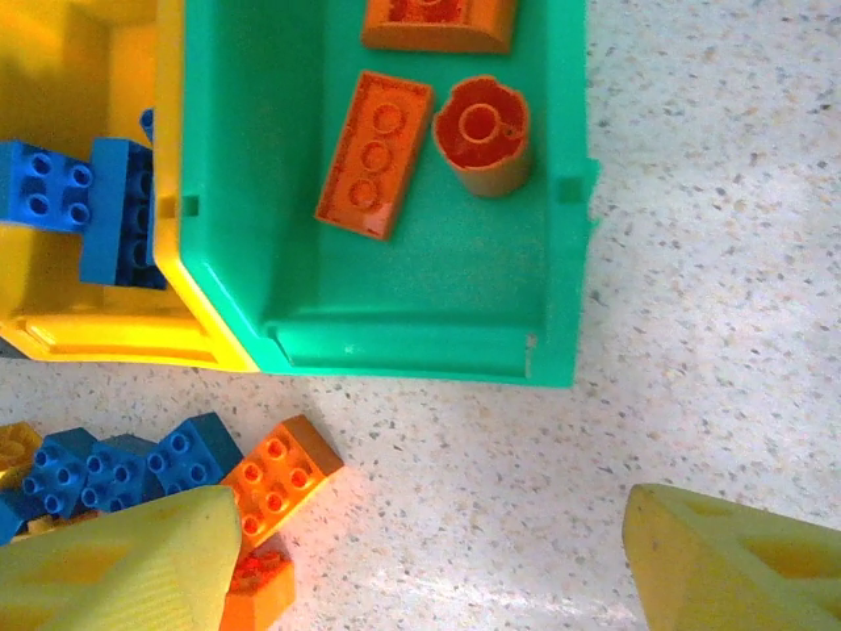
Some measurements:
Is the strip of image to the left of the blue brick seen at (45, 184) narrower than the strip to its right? yes
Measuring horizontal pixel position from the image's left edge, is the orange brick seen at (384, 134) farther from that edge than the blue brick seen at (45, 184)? yes
